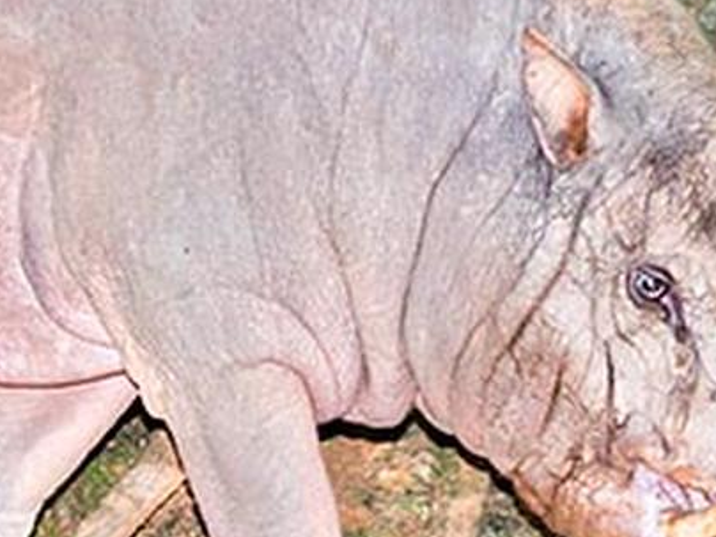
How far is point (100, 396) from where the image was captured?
8638 millimetres

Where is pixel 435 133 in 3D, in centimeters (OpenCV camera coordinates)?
(15, -26, 775)

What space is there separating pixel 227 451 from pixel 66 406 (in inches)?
35.8

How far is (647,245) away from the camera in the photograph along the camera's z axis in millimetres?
7596

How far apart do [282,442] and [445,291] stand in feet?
1.45

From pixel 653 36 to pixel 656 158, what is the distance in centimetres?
25

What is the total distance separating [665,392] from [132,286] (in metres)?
1.09

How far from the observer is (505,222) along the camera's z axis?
25.3ft

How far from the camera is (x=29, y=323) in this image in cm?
826

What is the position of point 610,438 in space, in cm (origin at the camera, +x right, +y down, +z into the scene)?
(49, 33, 773)

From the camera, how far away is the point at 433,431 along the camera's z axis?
29.5 feet

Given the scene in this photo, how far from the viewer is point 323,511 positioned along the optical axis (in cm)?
785

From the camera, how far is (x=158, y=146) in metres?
7.78

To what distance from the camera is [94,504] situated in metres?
9.27

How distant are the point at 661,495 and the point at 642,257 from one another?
474 millimetres

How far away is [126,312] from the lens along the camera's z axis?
7916mm

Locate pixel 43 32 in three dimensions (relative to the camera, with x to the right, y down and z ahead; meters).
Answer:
(-0.63, -0.47, 7.88)

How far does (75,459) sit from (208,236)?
110 cm
